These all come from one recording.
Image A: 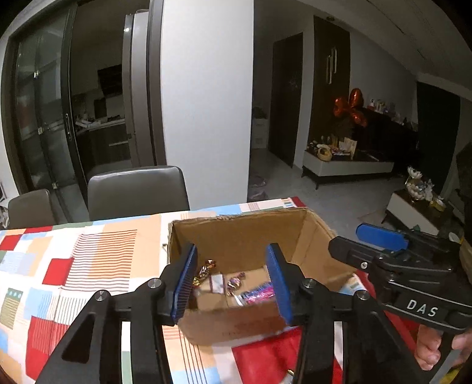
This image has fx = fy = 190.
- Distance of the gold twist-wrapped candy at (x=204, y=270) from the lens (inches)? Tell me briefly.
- The gold twist-wrapped candy at (x=204, y=270) sits about 12.6 inches away.
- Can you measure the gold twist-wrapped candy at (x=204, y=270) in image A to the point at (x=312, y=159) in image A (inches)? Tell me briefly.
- Somewhere around 86.9 inches.
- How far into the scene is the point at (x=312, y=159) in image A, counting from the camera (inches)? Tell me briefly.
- Looks like 86.6 inches.
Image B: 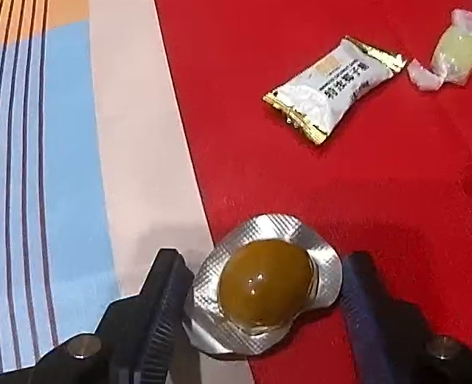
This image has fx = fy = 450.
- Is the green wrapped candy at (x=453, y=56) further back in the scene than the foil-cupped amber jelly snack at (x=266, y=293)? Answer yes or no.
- yes
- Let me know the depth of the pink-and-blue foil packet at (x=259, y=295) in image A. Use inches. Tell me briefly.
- I'd say 11.6 inches.
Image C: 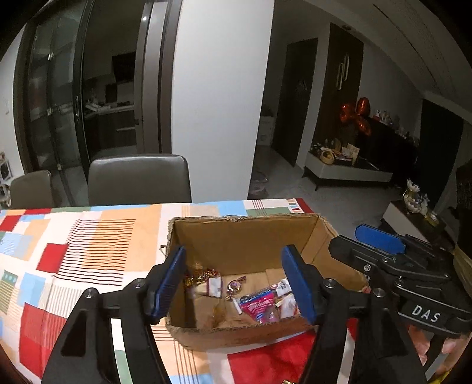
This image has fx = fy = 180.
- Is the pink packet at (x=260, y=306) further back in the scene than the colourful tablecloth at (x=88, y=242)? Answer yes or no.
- no
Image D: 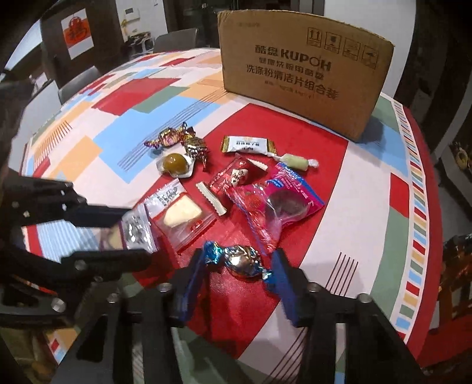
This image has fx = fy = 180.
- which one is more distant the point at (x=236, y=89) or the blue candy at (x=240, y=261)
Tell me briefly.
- Looks like the point at (x=236, y=89).
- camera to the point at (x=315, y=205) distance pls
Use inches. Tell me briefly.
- The camera is 5.8 inches from the point at (x=315, y=205).
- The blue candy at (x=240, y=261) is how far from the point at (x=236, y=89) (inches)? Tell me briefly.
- My estimate is 10.4 inches.
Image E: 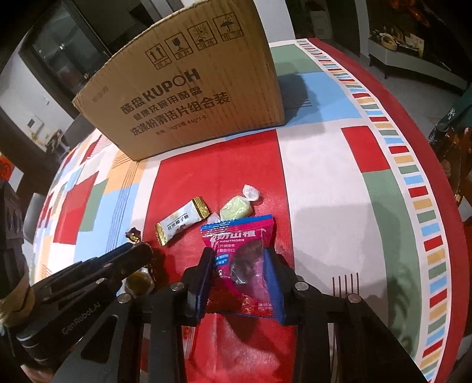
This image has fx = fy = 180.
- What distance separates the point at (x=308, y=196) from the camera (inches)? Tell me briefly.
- Roughly 5.6 inches from the viewpoint.
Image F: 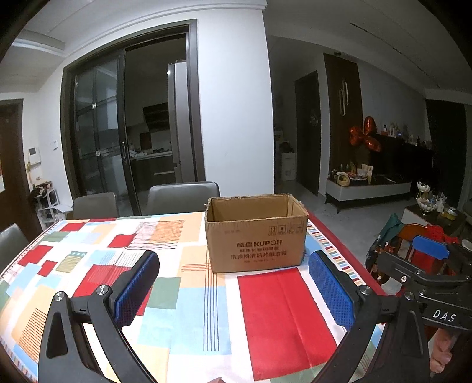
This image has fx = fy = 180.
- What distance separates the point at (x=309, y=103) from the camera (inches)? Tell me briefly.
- 103.2 inches.
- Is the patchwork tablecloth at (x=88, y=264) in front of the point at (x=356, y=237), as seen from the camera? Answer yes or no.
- yes
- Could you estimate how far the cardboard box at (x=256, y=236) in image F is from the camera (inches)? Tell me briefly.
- Roughly 15.3 inches.
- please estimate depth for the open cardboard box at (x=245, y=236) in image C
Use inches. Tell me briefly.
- I'd estimate 10.4 inches.
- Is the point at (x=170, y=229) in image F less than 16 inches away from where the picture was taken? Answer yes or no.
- no
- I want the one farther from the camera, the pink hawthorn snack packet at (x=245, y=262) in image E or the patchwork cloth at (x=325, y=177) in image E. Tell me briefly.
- The patchwork cloth is further.
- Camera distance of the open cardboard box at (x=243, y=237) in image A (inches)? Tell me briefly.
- Somewhere near 12.0 inches.
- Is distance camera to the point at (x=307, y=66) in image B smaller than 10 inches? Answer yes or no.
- yes
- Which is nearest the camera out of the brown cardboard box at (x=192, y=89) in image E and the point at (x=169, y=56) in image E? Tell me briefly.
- Closer: the point at (x=169, y=56) in image E
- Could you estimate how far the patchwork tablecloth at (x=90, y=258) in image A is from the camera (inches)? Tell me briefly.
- Approximately 13.7 inches.
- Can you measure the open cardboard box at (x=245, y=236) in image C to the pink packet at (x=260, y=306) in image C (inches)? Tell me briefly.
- They're about 4.6 inches apart.
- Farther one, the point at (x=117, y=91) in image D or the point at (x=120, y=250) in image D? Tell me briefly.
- My answer is the point at (x=117, y=91) in image D.
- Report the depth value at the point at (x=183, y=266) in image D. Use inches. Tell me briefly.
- It's about 5.2 inches away.
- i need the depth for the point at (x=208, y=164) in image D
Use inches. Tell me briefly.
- I'd say 7.3 inches.
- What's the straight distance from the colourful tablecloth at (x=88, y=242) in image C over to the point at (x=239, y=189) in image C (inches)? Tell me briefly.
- Straight line: 48.3 inches.
